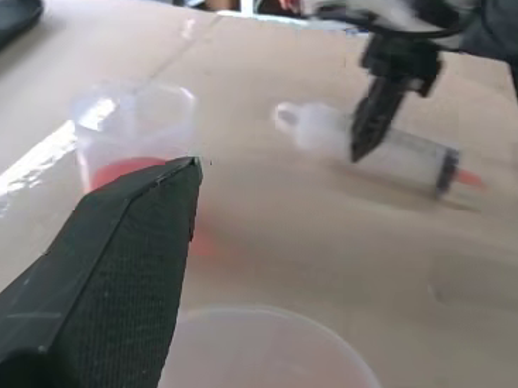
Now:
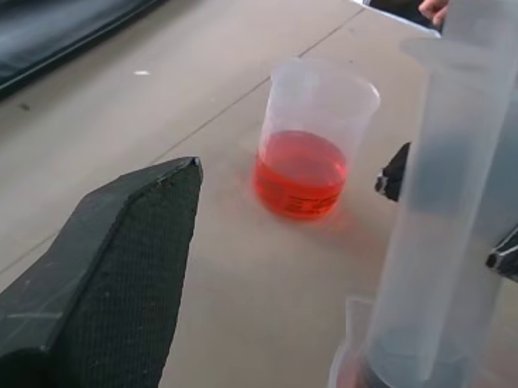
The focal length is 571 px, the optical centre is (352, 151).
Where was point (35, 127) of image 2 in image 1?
out of view
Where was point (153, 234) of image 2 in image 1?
on the gripper
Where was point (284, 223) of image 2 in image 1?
hidden
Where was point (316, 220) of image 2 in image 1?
hidden
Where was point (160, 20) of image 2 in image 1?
out of view
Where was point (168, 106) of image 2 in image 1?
out of view
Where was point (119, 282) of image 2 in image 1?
on the gripper
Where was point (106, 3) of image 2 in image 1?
out of view
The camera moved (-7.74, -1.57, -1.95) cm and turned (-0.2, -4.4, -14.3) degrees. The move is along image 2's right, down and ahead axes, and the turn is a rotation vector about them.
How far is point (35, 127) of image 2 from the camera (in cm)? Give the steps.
In image 1: out of view, so can't triangulate
Depth by eye ≈ 37.5 cm
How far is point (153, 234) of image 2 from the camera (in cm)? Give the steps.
In image 1: it moves with the camera, so can't triangulate
Depth by eye ≈ 7.9 cm
